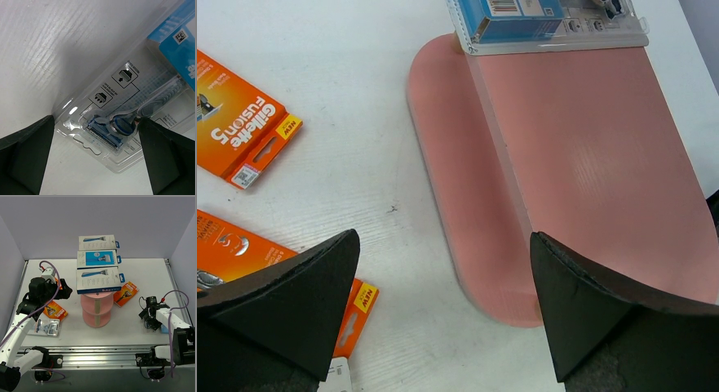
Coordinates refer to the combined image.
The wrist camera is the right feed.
how far behind the surface at [601, 186], depth-wise, is the surface at [426, 197]?
A: 6.1 inches
B: 10.2 inches
C: 3.6 inches
D: 2.2 inches
A
Estimate how far from the lens the pink tier at pixel [581, 163] is.
A: 44.9 inches
B: 20.9 inches
C: 9.7 inches
D: 4.5 inches
C
How do the surface at [683, 313] and the surface at [495, 131] compare, which is closer to the camera?
A: the surface at [683, 313]
B: the surface at [495, 131]
A
between the surface at [468, 42] and the surface at [256, 103] which is further from camera
A: the surface at [468, 42]
B: the surface at [256, 103]
B
I want to know how far the surface at [630, 315] is from the camera.
A: 2.5 inches
B: 1.4 inches
C: 4.5 inches
A
